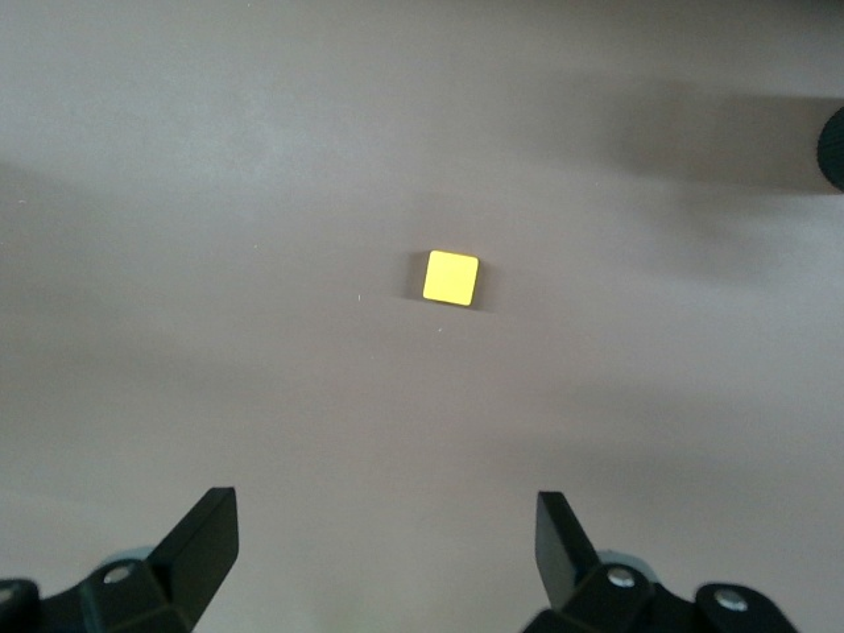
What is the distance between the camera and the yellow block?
roughly 521 mm
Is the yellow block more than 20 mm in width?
yes
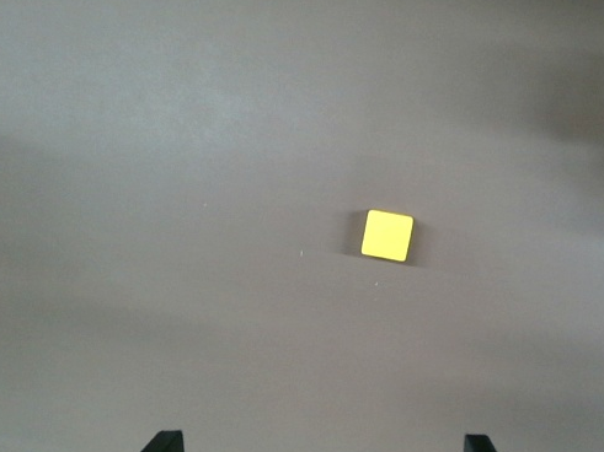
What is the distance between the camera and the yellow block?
roughly 521 mm
